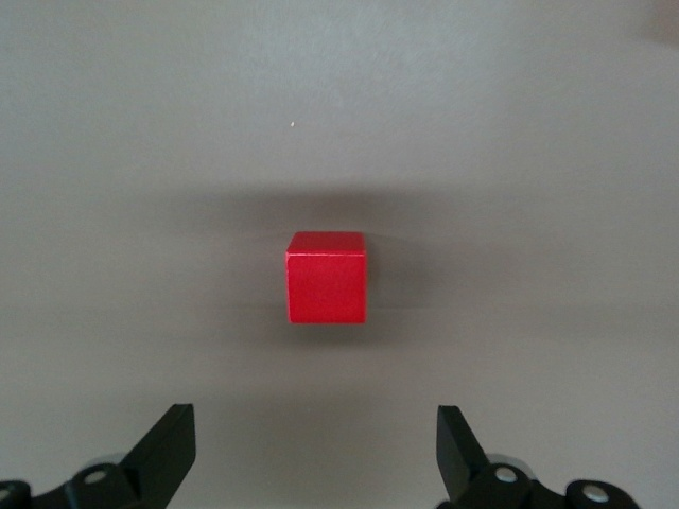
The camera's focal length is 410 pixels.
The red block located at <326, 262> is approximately 4.9 centimetres in width.
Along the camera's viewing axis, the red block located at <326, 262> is 25.0 centimetres out.
